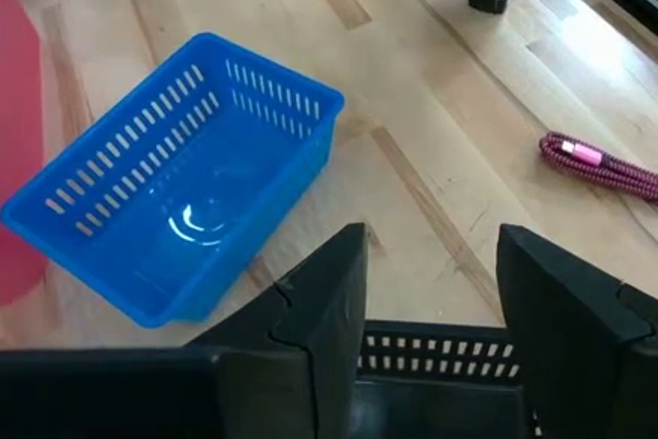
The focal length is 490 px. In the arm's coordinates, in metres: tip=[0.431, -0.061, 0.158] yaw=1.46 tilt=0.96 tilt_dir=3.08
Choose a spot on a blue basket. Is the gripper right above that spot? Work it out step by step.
Blue basket: at (173, 191)
Going straight down, the gripper lands at: (437, 384)
Gap right in the image ≈ -0.163 m
Gap up in the image ≈ 0.114 m
Image right, in the arm's axes = (cos(yaw), sin(yaw)) = (cos(1.46), sin(1.46)) = (0.111, 0.994)
Image up, in the arm's axes = (-sin(yaw), cos(yaw)) = (-0.994, 0.111)
Move = gap right × image right + gap up × image up = -0.163 × (0.111, 0.994) + 0.114 × (-0.994, 0.111) = (-0.131, -0.149) m
Goal = tip + move = (0.431, -0.061) + (-0.131, -0.149) = (0.300, -0.210) m
Distance to move = √((-0.131)² + (-0.149)²) = 0.198 m
Lined up (within 0.02 m)? 0.198 ≥ 0.02, so no
